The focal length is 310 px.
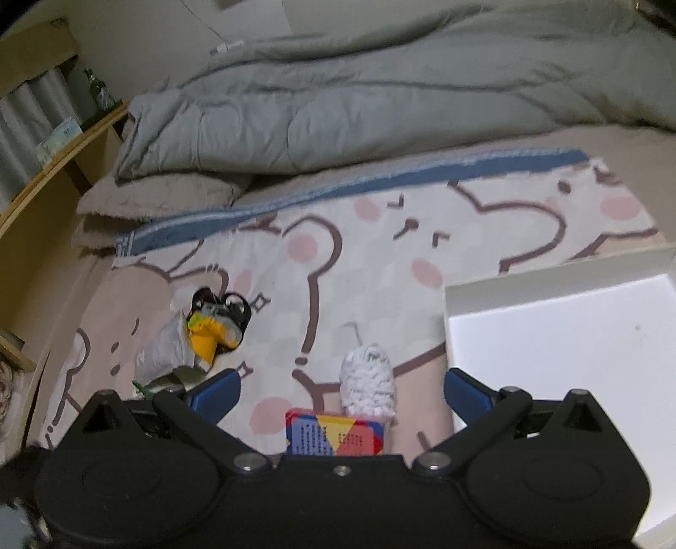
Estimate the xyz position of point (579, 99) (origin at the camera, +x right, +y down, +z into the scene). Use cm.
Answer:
(49.9, -41.4, 43.0)

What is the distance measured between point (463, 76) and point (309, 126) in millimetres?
328

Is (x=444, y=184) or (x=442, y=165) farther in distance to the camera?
(x=442, y=165)

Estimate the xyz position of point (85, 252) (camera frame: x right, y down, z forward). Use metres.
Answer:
(-0.757, -0.119, 0.681)

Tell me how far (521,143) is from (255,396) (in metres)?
0.612

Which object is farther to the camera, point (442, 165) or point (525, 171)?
point (442, 165)

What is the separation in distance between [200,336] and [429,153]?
1.654ft

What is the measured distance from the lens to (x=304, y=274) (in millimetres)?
408

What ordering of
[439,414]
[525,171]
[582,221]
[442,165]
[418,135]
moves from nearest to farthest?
[439,414] → [582,221] → [525,171] → [442,165] → [418,135]

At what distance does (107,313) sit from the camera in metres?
0.471

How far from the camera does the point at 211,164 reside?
563 millimetres

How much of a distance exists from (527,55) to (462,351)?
634 mm

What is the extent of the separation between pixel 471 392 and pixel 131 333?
0.524 meters

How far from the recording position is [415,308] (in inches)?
13.16

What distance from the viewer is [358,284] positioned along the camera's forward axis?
374mm

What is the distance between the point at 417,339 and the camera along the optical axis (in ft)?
1.017

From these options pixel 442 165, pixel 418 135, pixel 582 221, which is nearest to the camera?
pixel 582 221

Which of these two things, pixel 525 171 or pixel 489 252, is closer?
pixel 489 252

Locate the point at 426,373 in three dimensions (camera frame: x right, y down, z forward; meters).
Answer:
(0.077, 0.076, 0.284)

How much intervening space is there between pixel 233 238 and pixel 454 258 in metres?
0.348

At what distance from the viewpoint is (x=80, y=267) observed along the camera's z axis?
0.628 m

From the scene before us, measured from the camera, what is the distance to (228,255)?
477mm

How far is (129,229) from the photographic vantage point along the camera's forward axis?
58.9 cm
